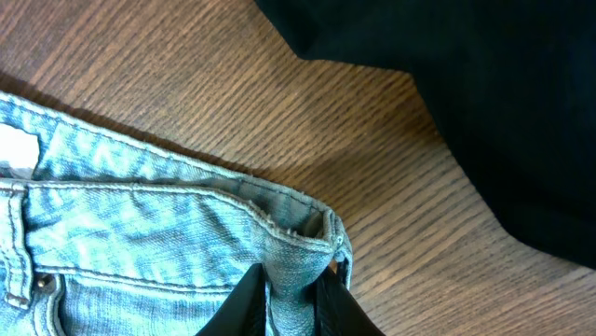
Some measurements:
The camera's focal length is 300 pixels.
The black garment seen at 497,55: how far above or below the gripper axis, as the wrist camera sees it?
2.6 inches up

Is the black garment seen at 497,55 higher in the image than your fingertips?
yes

